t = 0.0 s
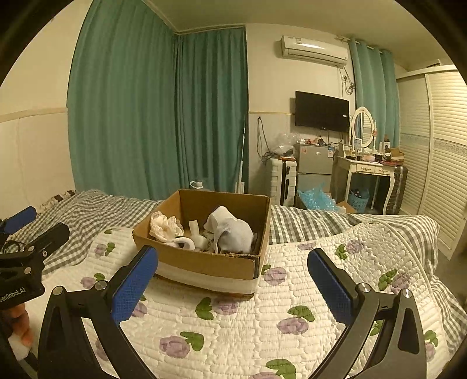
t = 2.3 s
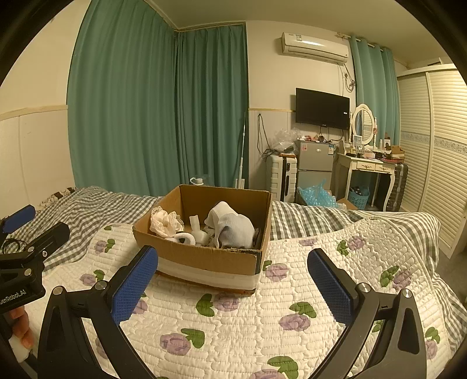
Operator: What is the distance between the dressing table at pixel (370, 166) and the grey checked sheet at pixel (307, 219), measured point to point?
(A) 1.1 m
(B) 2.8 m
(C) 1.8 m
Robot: C
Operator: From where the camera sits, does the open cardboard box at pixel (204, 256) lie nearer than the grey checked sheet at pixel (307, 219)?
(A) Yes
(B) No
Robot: A
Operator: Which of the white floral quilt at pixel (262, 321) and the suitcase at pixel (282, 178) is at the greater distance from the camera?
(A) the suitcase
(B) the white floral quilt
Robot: A
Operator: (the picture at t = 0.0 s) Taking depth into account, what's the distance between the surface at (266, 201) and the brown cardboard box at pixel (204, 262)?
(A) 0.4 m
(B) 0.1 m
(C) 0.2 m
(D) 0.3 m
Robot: C
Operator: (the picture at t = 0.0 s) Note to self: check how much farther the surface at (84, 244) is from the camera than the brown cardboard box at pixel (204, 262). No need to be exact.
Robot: 0.1 m
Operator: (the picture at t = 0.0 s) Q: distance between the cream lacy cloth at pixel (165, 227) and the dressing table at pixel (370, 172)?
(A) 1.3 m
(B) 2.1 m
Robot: B
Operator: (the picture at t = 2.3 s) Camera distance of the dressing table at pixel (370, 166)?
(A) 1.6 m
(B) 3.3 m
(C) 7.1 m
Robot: A
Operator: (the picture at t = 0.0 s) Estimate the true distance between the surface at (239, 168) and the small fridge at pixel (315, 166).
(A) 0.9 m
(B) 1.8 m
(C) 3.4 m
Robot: A
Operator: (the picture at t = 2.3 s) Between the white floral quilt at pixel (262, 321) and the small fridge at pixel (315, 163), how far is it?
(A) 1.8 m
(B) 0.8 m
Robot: A
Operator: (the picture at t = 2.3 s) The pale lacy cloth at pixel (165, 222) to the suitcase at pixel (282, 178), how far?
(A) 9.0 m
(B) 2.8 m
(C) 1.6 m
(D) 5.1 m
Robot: C
